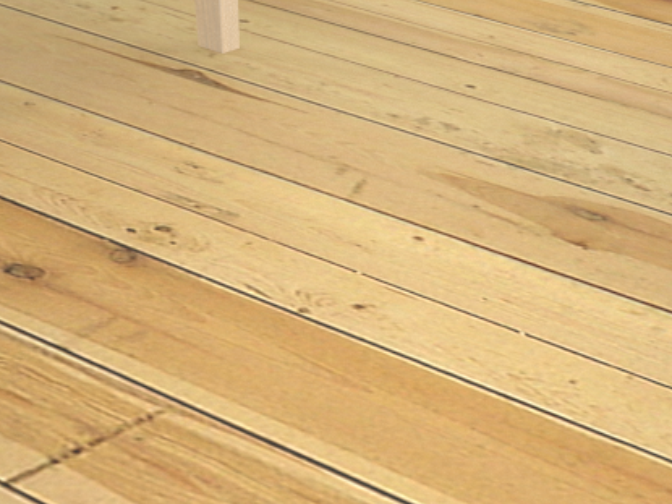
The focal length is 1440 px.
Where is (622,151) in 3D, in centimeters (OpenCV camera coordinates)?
(25, -9, 124)

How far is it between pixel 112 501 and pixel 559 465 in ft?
0.78

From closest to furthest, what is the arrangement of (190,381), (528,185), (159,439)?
(159,439)
(190,381)
(528,185)

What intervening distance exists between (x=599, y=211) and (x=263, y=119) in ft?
1.03

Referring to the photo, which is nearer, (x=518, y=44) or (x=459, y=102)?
(x=459, y=102)

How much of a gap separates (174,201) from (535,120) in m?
0.38

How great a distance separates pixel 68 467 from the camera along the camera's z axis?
753 millimetres

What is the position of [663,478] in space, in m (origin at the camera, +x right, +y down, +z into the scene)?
(0.18, 0.12, 0.77)

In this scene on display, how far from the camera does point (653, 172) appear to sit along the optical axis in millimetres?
1194

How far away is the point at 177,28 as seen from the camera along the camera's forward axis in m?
1.48

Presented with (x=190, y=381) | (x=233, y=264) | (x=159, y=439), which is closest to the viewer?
(x=159, y=439)

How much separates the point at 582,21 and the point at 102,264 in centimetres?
82

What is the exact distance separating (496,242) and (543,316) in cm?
12

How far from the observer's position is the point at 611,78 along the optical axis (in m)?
1.43

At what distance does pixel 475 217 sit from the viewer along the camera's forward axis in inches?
42.6

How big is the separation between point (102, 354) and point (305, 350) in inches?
4.7

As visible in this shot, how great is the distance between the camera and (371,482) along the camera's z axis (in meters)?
0.75

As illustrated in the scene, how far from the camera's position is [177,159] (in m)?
1.15

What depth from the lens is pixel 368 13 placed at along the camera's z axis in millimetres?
1582

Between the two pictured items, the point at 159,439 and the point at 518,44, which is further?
the point at 518,44

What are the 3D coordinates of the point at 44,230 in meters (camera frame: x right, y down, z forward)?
(-0.20, -0.01, 1.02)

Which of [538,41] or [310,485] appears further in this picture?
[538,41]

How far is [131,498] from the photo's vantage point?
730mm
